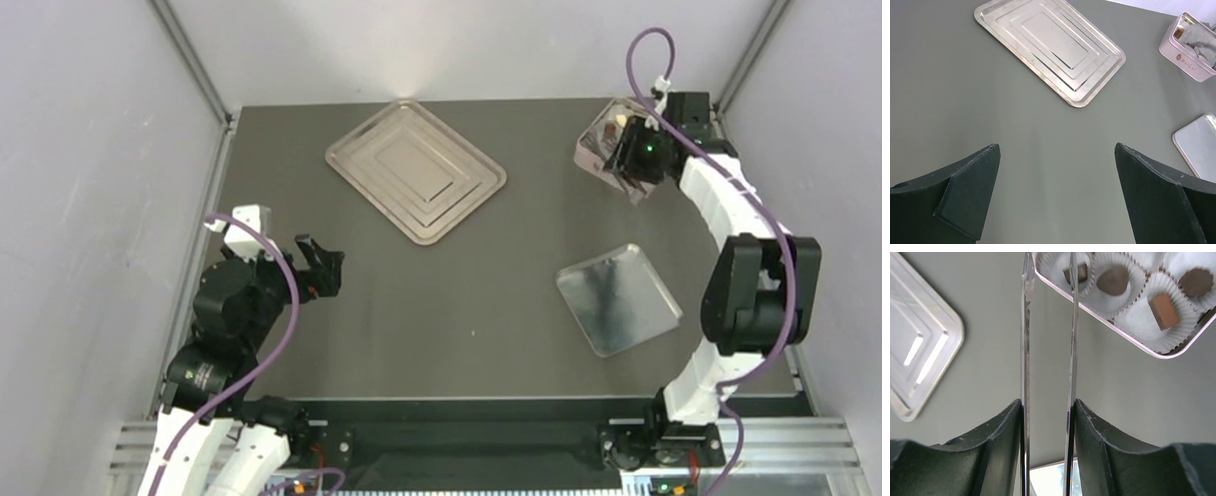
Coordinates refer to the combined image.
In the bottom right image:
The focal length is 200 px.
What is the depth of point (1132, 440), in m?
0.076
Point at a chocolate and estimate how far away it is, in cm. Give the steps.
Position in the image: (1163, 310)
Edges: (1157, 295), (1171, 327)
Apparent size = √((1171 − 1157)² + (327 − 295)²) = 35 px
Real size ≈ 3.5 cm
Distance from the camera = focal length × real size / apparent size = 200 × 3.5 / 35 = 20.0 cm
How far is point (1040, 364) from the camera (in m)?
0.289
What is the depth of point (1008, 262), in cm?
28.5
